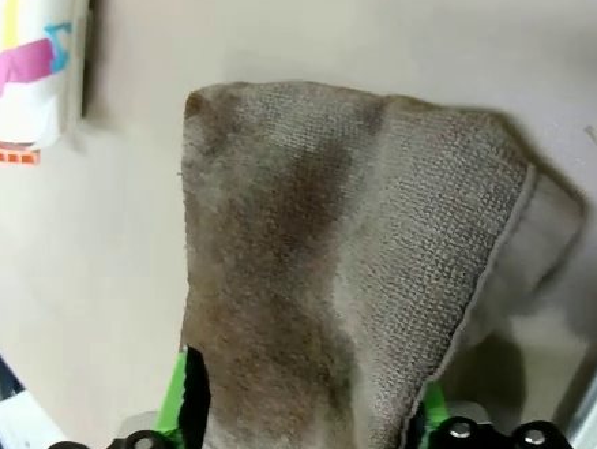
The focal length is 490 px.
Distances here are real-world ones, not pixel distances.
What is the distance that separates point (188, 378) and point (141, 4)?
7.68 inches

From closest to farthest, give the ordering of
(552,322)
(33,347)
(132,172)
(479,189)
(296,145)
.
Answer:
1. (479,189)
2. (552,322)
3. (296,145)
4. (132,172)
5. (33,347)

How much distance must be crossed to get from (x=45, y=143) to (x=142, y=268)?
3.57 inches

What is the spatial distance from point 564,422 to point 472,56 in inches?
4.90

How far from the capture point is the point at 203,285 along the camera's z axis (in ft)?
0.623

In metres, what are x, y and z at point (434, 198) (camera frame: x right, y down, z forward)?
(0.034, -0.007, 0.124)

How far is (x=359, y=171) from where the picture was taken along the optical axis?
6.05 inches

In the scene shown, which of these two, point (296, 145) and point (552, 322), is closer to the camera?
point (552, 322)

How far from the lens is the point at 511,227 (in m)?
0.119

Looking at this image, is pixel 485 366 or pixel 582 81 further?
pixel 485 366

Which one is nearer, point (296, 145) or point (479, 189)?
point (479, 189)

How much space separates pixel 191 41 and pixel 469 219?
156 millimetres

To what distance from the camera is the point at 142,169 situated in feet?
0.843

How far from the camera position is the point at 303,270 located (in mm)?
163

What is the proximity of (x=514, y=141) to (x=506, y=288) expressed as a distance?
4.5 cm

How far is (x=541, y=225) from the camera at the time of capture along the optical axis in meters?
0.127

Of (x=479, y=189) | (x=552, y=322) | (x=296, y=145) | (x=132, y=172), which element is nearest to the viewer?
(x=479, y=189)

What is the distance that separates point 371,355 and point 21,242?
37.4 centimetres

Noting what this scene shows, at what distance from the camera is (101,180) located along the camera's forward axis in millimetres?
285

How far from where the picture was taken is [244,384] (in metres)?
0.176

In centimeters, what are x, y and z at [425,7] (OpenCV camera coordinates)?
(4.2, -7.0, 14.8)

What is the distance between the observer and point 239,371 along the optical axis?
17.8 centimetres

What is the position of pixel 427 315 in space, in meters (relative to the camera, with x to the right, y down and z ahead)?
(0.032, 0.023, 0.121)
